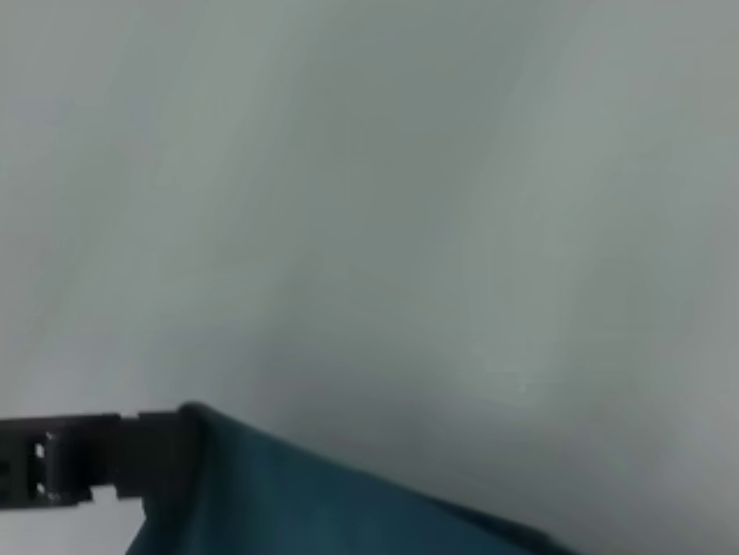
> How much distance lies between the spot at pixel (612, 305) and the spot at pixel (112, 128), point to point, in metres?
Just about 0.251 m.
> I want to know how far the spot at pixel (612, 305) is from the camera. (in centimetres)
It's roughly 37.8 cm from the lens.
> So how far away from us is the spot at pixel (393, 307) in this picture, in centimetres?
Roughly 42.6 cm.
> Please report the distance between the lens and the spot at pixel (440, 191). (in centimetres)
Around 43.2 cm.
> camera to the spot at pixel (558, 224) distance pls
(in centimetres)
I'd say 40.0 cm.
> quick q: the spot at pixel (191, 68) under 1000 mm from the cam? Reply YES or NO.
YES
